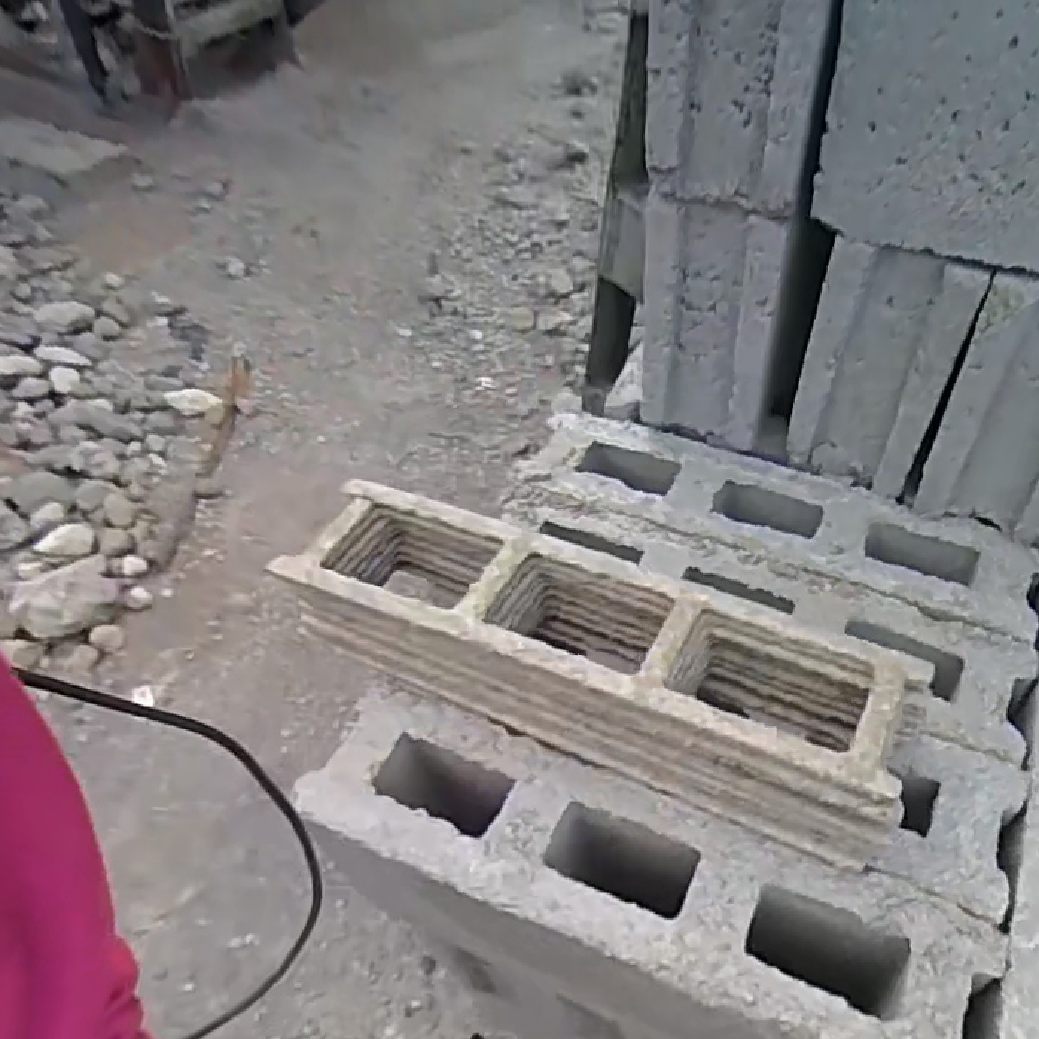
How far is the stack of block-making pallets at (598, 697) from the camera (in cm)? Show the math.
Edge pixels: (268, 563), (898, 780)
Real span ≈ 39.6 cm
Span in the image = √((898 − 268)² + (780 − 563)²) = 666 px
Focal length ≈ 870 px
Distance from the camera = focal length × real span / span in the image = 870 × 39.6 / 666 = 51.7 cm
